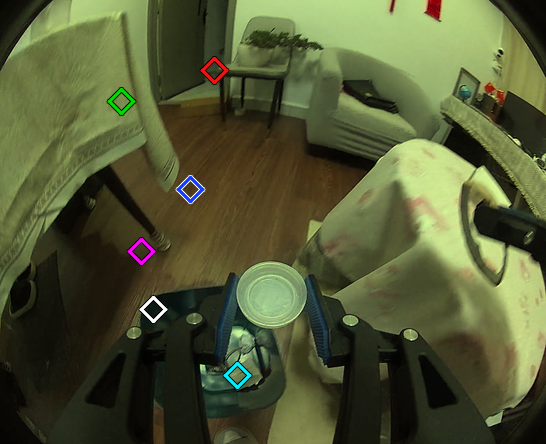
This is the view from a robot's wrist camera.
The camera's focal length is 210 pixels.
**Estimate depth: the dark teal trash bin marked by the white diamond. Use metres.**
0.317

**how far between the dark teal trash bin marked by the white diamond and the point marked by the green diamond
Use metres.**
0.375

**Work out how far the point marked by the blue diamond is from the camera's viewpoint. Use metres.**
0.883

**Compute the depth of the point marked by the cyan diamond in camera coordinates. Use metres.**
0.427

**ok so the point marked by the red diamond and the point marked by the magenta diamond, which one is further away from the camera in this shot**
point marked by the red diamond

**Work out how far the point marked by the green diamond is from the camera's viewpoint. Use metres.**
0.241

